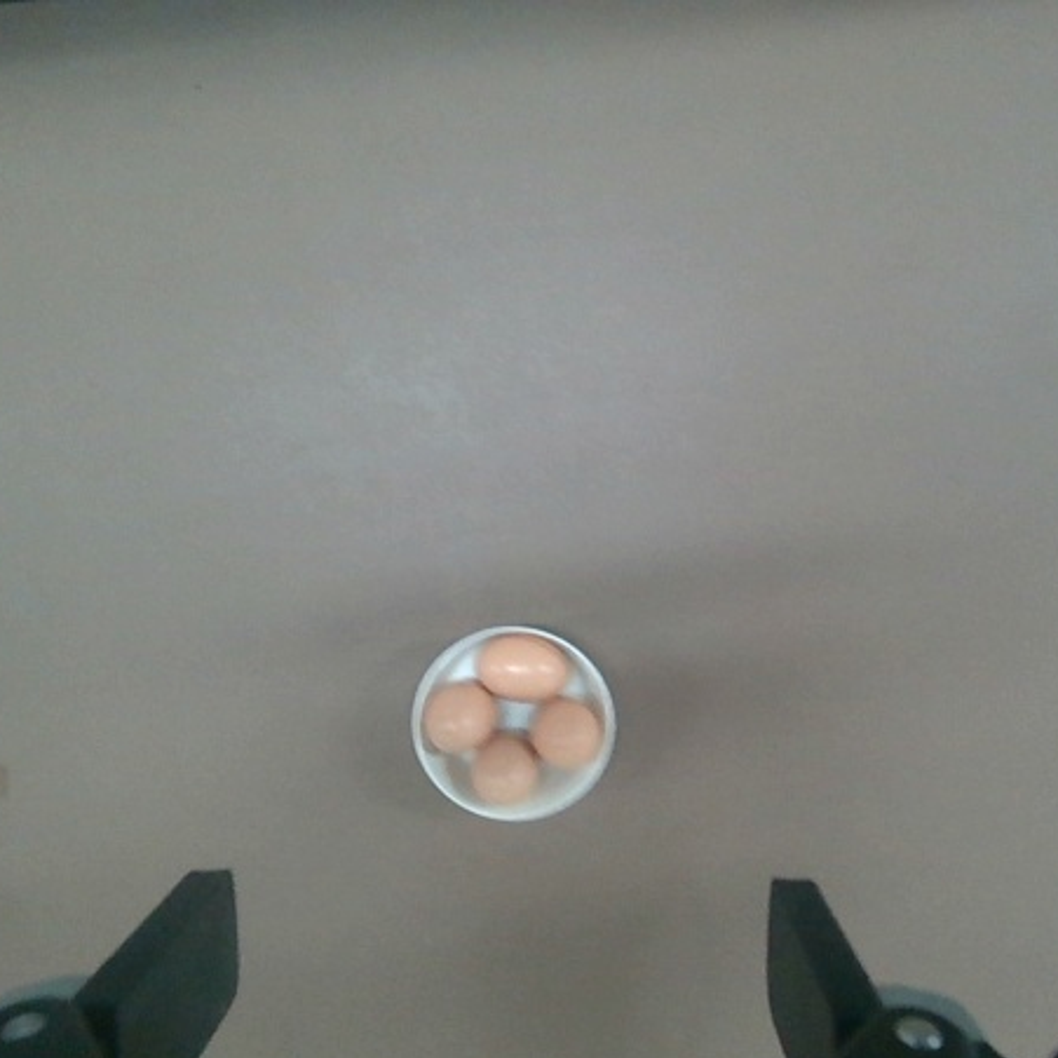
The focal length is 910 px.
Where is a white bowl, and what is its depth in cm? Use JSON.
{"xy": [561, 787], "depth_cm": 55.6}
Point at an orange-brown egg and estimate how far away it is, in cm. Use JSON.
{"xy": [568, 728], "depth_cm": 54.6}
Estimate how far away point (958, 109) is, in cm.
57.0
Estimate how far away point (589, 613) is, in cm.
58.9
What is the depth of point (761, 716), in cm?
60.4
